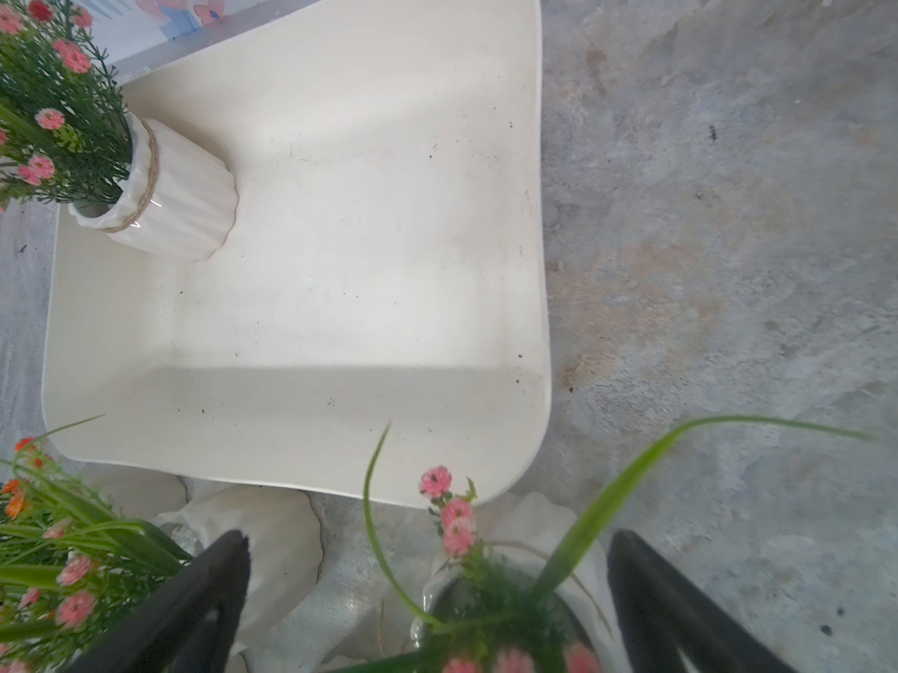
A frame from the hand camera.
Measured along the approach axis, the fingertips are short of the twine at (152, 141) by 21.9 centimetres.
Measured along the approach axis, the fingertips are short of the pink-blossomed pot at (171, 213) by 22.0 centimetres.
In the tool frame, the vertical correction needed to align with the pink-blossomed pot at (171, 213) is 3.9 centimetres up.
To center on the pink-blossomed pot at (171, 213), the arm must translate left.
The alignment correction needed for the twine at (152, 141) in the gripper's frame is 19.3 centimetres left and 8.4 centimetres up.
